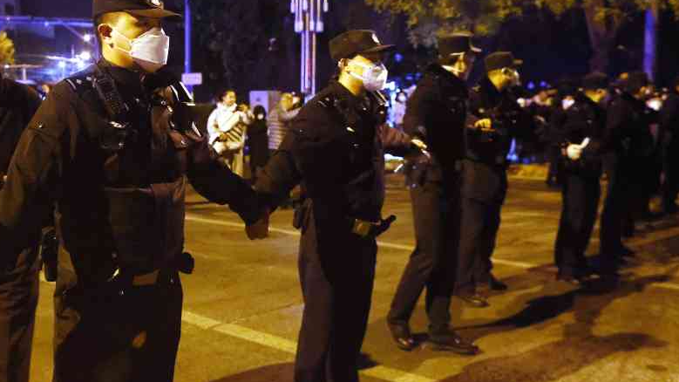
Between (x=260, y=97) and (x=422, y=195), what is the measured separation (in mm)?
18023

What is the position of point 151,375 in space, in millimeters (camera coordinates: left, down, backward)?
(732, 717, -3219)

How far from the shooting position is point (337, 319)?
15.0 feet

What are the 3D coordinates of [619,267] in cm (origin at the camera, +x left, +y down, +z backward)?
(-315, 87, -986)

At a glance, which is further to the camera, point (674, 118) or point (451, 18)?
point (451, 18)

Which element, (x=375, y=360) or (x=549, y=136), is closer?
(x=375, y=360)

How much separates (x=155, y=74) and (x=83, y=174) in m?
0.51

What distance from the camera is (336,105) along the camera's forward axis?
15.2 ft

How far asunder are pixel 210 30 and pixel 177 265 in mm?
36698

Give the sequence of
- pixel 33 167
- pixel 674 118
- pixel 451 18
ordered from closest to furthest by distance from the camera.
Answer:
pixel 33 167, pixel 674 118, pixel 451 18

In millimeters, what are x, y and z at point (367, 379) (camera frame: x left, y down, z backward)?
(-186, 1267, -5666)

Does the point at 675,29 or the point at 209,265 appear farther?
the point at 675,29

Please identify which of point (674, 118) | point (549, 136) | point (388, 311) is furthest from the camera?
point (674, 118)

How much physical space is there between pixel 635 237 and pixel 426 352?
6753 millimetres

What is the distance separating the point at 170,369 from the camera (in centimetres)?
331

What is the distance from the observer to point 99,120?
3012mm

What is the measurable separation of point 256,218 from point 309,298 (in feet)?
2.71

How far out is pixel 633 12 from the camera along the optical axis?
75.9 ft

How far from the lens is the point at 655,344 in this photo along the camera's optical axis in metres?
6.67

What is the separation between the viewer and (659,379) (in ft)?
19.1

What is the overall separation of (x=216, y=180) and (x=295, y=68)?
35.9 metres

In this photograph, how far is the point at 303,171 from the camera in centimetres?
455

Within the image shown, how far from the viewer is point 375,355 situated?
20.4 ft
